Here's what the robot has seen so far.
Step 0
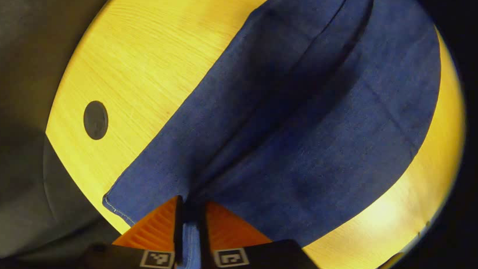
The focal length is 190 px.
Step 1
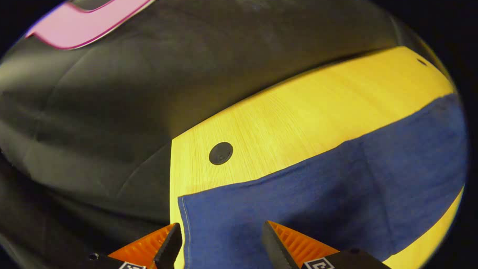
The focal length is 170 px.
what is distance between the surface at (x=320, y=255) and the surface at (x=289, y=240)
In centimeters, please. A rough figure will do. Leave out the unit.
3
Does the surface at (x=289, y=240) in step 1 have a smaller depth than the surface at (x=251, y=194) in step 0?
yes
